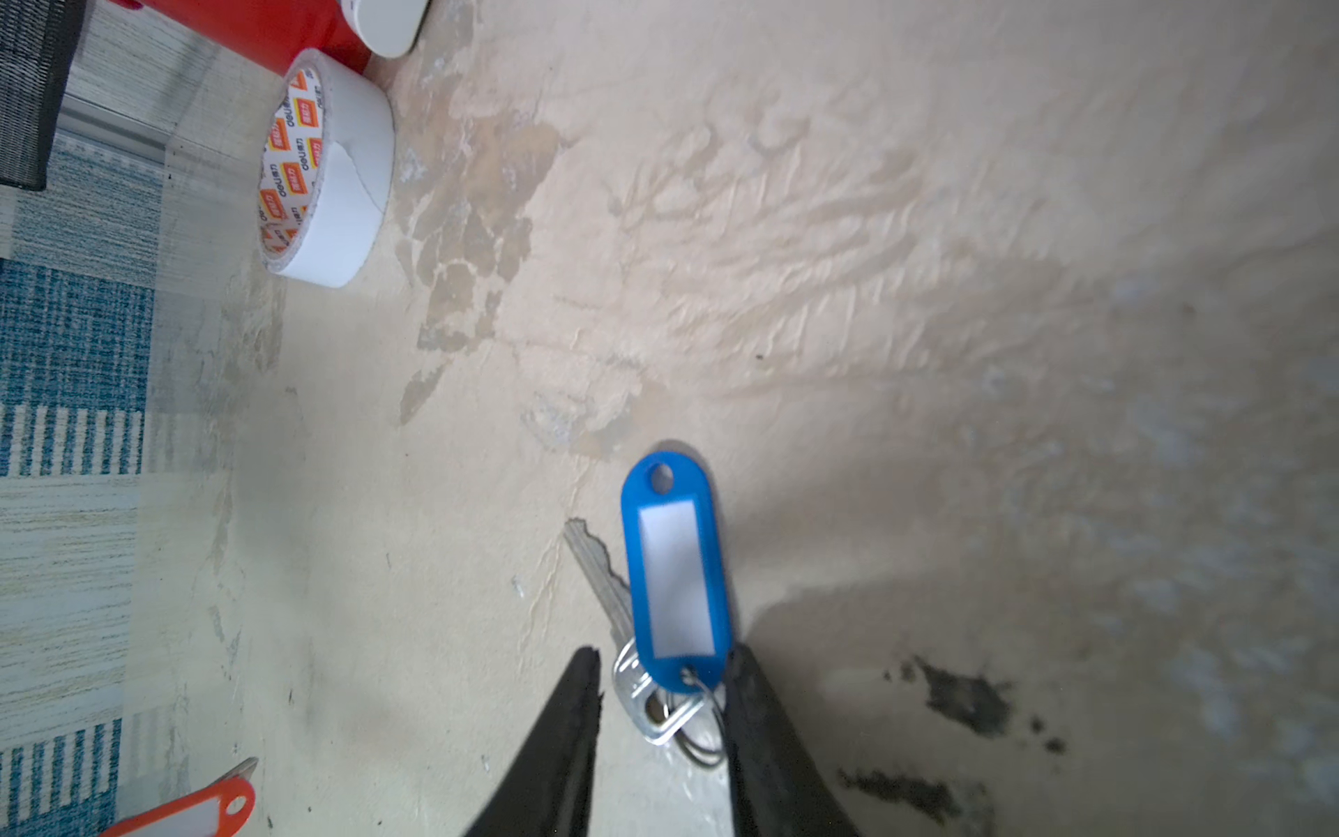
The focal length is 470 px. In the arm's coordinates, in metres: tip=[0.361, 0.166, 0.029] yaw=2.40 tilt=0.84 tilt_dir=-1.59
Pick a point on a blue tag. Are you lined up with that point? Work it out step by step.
Blue tag: at (674, 572)
Where the gripper would land if it went straight down: (677, 669)
Error right in the image ≈ -0.001 m
Error up in the image ≈ 0.018 m
Image right, in the arm's axes = (cos(yaw), sin(yaw)) = (cos(2.40), sin(2.40)) = (-0.737, 0.675)
Image up, in the arm's axes = (-sin(yaw), cos(yaw)) = (-0.675, -0.737)
Move = error right × image right + error up × image up = -0.001 × (-0.737, 0.675) + 0.018 × (-0.675, -0.737) = (-0.011, -0.014) m
Goal = tip + move = (0.361, 0.166) + (-0.011, -0.014) = (0.350, 0.152) m
Distance to move = √((-0.011)² + (-0.014)²) = 0.018 m
Lined up (within 0.02 m)? 0.018 < 0.02, so yes
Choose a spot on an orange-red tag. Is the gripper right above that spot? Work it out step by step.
Orange-red tag: at (189, 808)
Where the gripper would land if it went straight down: (677, 669)
Error right in the image ≈ -0.218 m
Error up in the image ≈ -0.086 m
Image right, in the arm's axes = (cos(yaw), sin(yaw)) = (cos(2.40), sin(2.40)) = (-0.737, 0.675)
Image up, in the arm's axes = (-sin(yaw), cos(yaw)) = (-0.675, -0.737)
Move = error right × image right + error up × image up = -0.218 × (-0.737, 0.675) + (-0.086) × (-0.675, -0.737) = (0.219, -0.084) m
Goal = tip + move = (0.361, 0.166) + (0.219, -0.084) = (0.580, 0.082) m
Distance to move = √(0.219² + (-0.084)²) = 0.235 m
Lined up (within 0.02 m)? 0.235 ≥ 0.02, so no
